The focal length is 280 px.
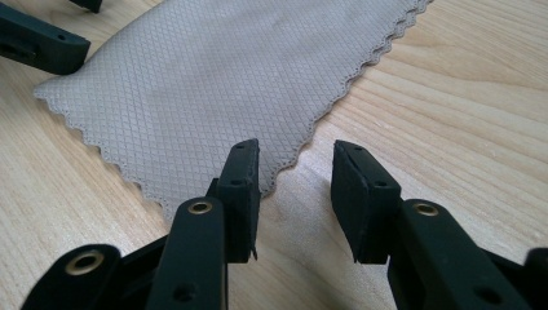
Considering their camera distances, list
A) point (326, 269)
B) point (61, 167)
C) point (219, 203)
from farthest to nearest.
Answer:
point (61, 167)
point (326, 269)
point (219, 203)

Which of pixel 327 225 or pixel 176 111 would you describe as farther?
pixel 176 111

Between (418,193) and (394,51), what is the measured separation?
3.22 inches

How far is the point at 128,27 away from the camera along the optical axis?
15.9 cm

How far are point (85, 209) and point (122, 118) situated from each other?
45 mm

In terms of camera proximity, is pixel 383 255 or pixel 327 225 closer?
pixel 383 255

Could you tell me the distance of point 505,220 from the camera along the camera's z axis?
10.3cm

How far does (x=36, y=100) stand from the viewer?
143 millimetres

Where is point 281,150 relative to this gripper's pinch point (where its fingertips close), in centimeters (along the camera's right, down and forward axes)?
(-0.6, -0.8, 0.9)

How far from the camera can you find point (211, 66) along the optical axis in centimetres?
14.7

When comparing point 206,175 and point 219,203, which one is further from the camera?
point 206,175

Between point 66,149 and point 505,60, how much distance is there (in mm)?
219

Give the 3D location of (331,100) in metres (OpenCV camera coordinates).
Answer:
(0.027, -0.026, 0.133)

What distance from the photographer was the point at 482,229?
0.102 metres

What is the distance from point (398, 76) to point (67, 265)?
14.7 cm

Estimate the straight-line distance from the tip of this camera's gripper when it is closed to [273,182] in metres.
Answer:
0.010

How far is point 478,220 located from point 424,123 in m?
0.045

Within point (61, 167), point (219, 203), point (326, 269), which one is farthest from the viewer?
point (61, 167)

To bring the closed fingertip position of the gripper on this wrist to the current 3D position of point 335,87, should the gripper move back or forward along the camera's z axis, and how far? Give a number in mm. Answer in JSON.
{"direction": "forward", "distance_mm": 25}

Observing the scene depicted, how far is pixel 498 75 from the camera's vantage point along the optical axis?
0.454ft

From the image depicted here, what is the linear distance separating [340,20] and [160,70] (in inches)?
4.16

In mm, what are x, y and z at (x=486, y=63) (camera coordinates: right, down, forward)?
(109, -47, 143)

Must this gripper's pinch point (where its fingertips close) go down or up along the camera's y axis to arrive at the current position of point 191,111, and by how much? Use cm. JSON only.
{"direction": "up", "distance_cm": 2.7}

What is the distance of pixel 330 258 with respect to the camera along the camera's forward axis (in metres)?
0.099

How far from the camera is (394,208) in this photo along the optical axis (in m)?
0.069

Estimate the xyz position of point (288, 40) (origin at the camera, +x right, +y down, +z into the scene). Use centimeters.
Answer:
(0.9, -6.3, 15.6)

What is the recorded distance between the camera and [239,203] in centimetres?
7.0
